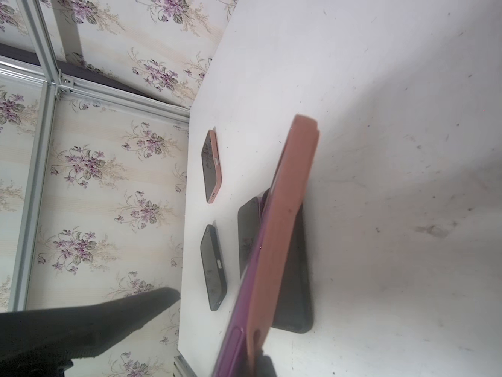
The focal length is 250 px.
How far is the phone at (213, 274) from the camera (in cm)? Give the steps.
Real size ≈ 15.1 cm
Edges: (206, 226), (219, 305)
Apparent size = sqrt((219 - 206)^2 + (305 - 226)^2) = 80 px
Distance = focal length * real size / apparent size = 250 * 15.1 / 80 = 47.2 cm
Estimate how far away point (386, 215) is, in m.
0.18
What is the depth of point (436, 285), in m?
0.14
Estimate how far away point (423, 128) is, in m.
0.16
